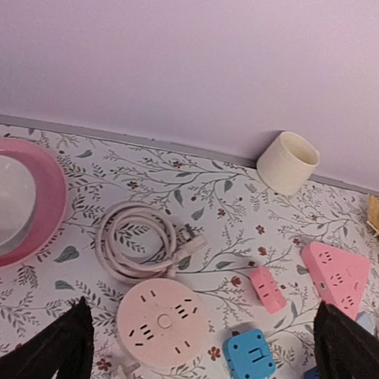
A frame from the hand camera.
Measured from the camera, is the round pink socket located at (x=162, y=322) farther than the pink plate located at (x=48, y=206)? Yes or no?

no

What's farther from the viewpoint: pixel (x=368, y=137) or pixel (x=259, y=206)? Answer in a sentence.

Pixel (x=368, y=137) is the more distant one.

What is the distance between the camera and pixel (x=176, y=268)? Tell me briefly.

Roughly 33.5 cm.

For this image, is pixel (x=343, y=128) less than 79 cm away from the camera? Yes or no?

yes

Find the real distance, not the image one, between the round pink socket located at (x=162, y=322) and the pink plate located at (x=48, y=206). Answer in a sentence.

It comes to 19.1 cm.

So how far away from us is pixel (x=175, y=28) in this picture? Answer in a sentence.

It's 33.4 cm away.

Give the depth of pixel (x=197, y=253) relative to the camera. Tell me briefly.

Estimated at 35.8 cm.

